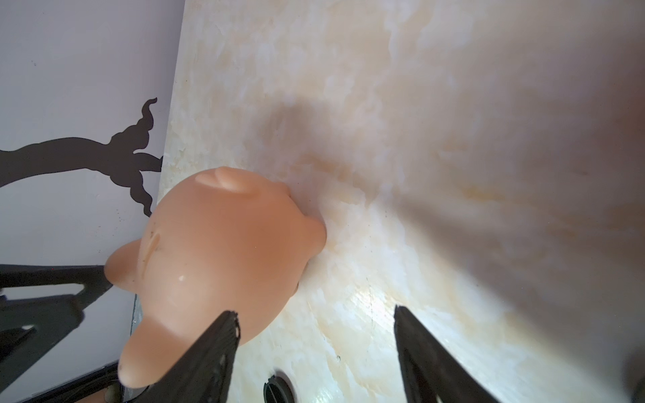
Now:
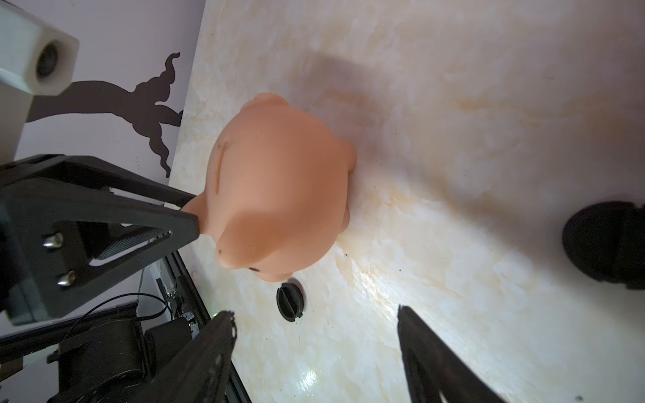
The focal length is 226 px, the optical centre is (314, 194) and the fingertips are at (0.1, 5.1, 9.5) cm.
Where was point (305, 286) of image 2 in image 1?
[295, 385]
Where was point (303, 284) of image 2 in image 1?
[292, 382]
